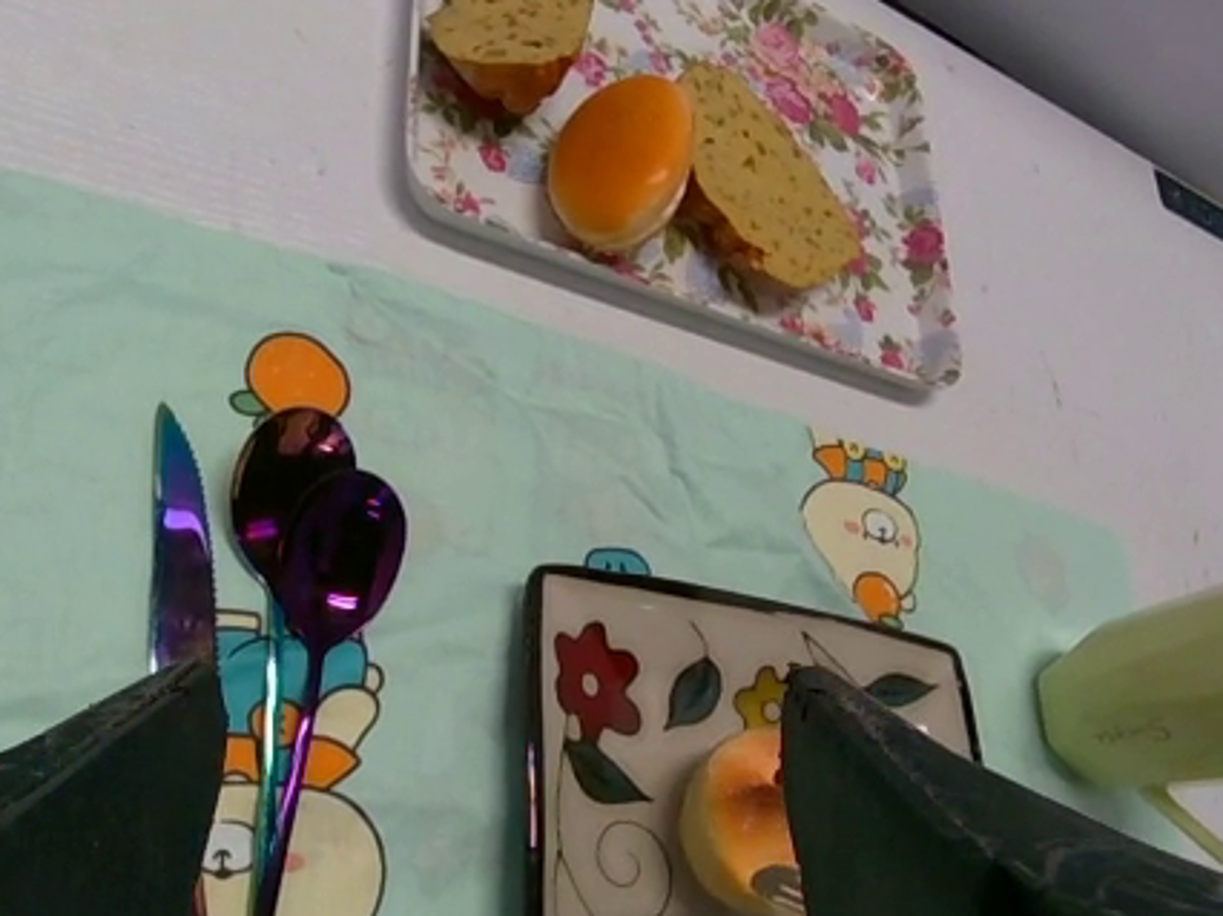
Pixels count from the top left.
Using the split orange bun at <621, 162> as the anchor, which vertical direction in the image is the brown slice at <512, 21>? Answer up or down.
Up

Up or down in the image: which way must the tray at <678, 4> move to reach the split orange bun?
Down

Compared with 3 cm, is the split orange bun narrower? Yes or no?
No

